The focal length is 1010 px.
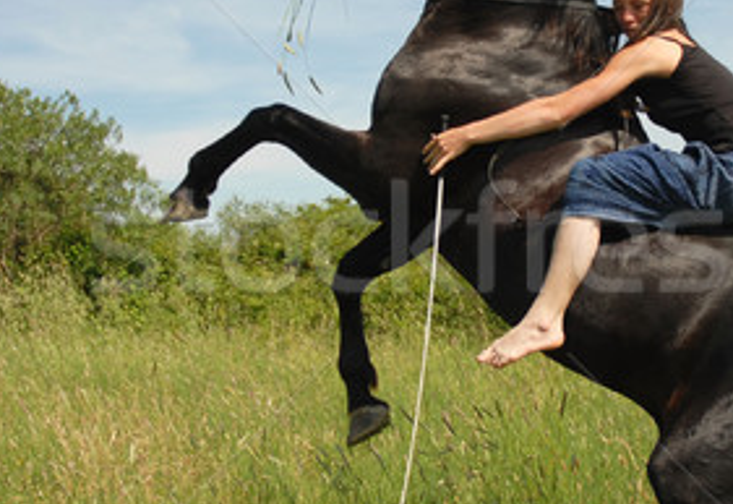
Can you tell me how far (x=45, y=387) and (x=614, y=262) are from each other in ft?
20.1

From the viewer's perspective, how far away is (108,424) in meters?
6.58

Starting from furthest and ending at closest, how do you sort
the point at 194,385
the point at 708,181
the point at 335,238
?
the point at 335,238 → the point at 194,385 → the point at 708,181

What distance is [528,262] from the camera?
347 centimetres

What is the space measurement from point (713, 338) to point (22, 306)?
10.3 m

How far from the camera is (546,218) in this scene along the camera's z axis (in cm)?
344

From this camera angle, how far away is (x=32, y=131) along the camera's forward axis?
13.7 metres

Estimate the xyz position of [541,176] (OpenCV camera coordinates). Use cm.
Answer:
(62, -27, 351)

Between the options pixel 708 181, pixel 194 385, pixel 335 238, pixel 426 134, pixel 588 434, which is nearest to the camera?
pixel 708 181

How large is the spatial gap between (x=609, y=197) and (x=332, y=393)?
468cm

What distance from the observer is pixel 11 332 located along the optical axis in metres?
11.0

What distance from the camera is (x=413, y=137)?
12.5 ft

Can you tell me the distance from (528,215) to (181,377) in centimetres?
515

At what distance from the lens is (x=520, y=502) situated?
4.57 metres

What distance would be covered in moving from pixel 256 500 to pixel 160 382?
3468mm

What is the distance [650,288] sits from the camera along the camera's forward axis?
3.23m

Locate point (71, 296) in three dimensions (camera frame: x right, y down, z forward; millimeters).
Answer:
(-3259, 490, 11566)

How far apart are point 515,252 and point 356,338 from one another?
0.99 metres

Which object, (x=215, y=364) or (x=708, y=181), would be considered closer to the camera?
(x=708, y=181)

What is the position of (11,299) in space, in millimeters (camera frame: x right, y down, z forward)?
(-3920, 518, 11607)

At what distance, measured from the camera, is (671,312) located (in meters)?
3.22

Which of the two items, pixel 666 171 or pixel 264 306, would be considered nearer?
pixel 666 171

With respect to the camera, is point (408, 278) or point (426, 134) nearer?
point (426, 134)
